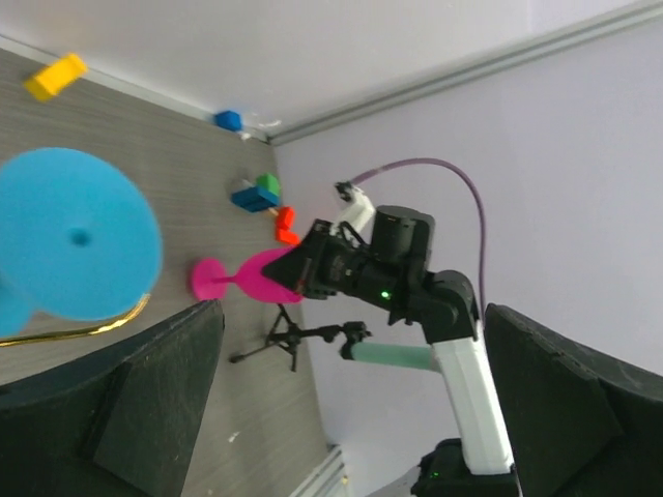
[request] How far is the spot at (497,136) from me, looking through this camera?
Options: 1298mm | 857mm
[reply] 857mm
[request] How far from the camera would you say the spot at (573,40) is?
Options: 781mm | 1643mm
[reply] 781mm
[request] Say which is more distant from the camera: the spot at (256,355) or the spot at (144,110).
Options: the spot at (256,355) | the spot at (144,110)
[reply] the spot at (256,355)
